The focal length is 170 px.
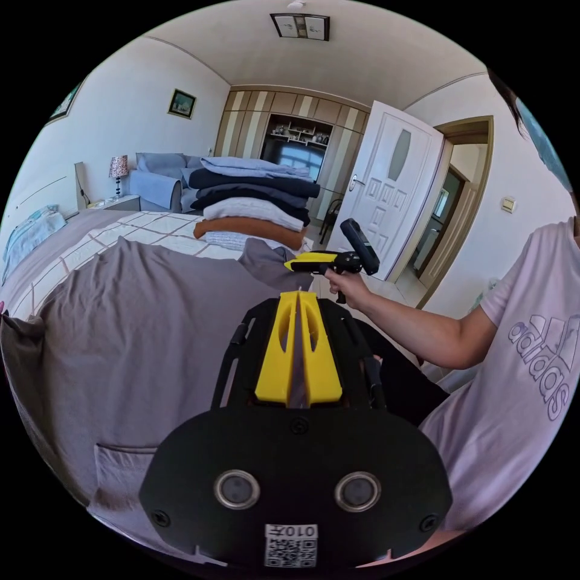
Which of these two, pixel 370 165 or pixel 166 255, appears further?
pixel 370 165

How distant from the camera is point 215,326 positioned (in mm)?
289

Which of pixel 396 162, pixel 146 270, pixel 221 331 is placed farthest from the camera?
pixel 396 162

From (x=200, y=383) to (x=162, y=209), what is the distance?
6.976ft

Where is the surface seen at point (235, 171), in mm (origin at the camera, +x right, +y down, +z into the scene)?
(-168, -371, 408)

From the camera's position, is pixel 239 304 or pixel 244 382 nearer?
pixel 244 382

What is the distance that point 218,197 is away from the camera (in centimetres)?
46.3

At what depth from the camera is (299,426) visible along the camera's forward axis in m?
0.049

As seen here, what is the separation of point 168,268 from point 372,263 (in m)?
0.497

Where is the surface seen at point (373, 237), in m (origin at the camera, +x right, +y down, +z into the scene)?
(1.085, -0.781, 2.053)

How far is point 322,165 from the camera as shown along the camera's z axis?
9.684ft

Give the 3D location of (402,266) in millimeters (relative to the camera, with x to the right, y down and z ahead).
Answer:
(1627, -442, 2187)

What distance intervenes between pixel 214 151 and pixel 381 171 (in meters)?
3.465

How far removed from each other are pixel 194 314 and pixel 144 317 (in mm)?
108

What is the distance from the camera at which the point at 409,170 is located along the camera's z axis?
55.13 inches

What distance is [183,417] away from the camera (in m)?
0.161

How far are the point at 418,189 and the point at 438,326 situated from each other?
2.234 m

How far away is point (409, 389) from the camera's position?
1.017 feet

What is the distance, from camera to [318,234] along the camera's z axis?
3127 millimetres

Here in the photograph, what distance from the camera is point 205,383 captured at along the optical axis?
0.690 ft

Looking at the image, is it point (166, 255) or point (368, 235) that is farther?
point (368, 235)

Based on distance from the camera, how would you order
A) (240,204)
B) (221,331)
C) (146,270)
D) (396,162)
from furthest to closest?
(396,162)
(240,204)
(146,270)
(221,331)

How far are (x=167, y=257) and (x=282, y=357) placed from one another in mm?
524
